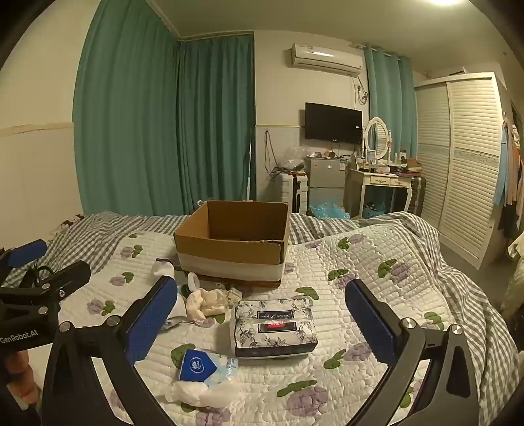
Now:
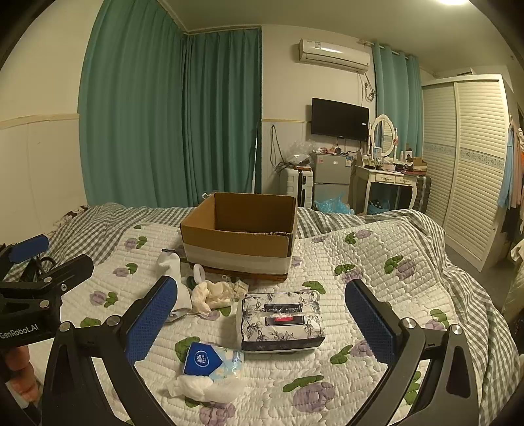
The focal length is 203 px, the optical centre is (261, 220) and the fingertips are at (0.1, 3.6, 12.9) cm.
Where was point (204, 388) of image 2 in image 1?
[199, 394]
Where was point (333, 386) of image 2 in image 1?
[326, 391]
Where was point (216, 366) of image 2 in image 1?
[210, 372]
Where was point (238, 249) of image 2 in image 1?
[231, 257]
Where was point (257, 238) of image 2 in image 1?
[250, 245]
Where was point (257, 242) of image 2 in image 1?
[250, 250]
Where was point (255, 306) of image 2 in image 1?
[248, 313]
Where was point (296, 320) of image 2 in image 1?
[288, 327]
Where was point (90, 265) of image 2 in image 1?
[87, 271]
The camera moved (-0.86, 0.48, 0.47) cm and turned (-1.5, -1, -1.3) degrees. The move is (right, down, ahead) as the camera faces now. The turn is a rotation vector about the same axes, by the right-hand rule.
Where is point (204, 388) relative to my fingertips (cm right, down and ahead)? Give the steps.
Match in image 1: (199, 394)
Lens distortion: too large to triangulate
Depth ≈ 16.4 cm
Right of the camera ≈ -6.5 cm
Down from the camera ≈ 19.3 cm
From the fingertips = (right, down, depth) - fingertips = (-6.5, 19.3, 16.4) - (0.1, 3.6, 12.9) = (-6.6, 15.7, 3.5) cm
Would closing now pinch that exact spot? no
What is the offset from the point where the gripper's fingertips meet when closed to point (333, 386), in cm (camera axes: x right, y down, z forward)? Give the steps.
Match in image 1: (326, 391)
Lens distortion: too large to triangulate
Depth ≈ 16.4 cm
Right of the camera ≈ 8.4 cm
Down from the camera ≈ 19.4 cm
From the fingertips = (right, down, depth) - fingertips = (8.4, 19.4, 16.4) - (0.1, 3.6, 12.9) = (8.3, 15.8, 3.5) cm
Would closing now pinch that exact spot? no
